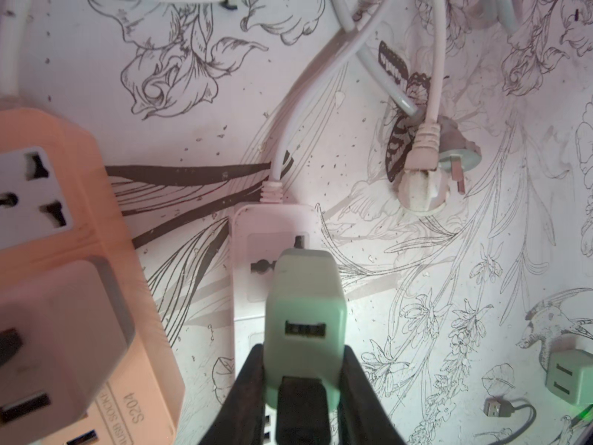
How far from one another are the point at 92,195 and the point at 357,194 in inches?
5.91

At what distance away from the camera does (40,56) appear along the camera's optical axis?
12.3 centimetres

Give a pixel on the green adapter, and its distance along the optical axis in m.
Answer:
(306, 293), 0.077 m

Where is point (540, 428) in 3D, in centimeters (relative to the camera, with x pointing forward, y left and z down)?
(26.5, -26.2, 20.7)

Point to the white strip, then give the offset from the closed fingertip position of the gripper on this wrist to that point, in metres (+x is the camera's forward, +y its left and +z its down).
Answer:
(266,221), offset (0.035, 0.018, -0.049)

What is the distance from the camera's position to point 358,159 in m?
0.176

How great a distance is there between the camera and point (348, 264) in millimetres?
181

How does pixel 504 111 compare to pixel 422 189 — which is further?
pixel 504 111

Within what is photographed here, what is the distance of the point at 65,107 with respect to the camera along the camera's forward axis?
0.127 metres

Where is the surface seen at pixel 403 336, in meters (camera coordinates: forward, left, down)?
(0.202, -0.087, 0.086)

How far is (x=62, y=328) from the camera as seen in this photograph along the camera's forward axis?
77mm

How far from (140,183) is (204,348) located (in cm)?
9.9

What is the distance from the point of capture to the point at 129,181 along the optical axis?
5.44 inches

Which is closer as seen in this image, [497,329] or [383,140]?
[383,140]

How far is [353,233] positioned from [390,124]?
0.080m

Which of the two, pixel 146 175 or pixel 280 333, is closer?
pixel 280 333

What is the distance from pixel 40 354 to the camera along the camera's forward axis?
0.233ft

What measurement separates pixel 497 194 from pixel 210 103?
24.5 centimetres

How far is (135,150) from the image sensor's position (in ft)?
0.452
